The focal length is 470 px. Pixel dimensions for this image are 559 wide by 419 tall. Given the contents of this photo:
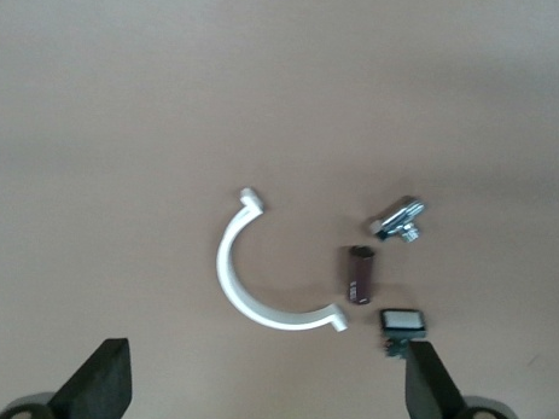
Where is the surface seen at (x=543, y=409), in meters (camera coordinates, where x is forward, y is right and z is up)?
(0.595, 0.340, -0.258)

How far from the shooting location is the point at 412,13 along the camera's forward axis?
43.6 cm

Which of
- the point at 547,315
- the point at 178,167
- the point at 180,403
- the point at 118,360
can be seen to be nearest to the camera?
the point at 118,360

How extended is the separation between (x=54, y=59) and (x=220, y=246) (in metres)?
0.259

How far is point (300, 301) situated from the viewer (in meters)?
0.563

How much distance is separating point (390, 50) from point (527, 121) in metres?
0.159

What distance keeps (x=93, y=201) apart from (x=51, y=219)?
58 millimetres

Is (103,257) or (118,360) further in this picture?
(103,257)

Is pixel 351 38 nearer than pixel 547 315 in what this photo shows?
Yes

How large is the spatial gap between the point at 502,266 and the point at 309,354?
0.254 metres

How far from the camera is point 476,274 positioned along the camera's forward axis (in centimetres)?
53.2

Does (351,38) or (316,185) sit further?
(316,185)

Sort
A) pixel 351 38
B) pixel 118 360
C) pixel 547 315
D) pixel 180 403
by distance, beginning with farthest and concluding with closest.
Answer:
pixel 180 403 → pixel 547 315 → pixel 351 38 → pixel 118 360

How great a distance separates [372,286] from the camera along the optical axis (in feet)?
1.797

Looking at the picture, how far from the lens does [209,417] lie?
0.639m

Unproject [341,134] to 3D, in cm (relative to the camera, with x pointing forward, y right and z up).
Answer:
(48.5, 6.5, 7.8)

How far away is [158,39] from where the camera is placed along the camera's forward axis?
464 millimetres

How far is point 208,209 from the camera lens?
52.8cm

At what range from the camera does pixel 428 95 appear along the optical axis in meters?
0.463

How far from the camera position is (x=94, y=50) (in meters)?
0.472

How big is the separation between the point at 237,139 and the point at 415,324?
0.289 metres

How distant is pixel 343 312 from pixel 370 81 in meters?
0.271

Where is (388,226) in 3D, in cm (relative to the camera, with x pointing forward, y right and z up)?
(49.8, 11.6, -1.8)
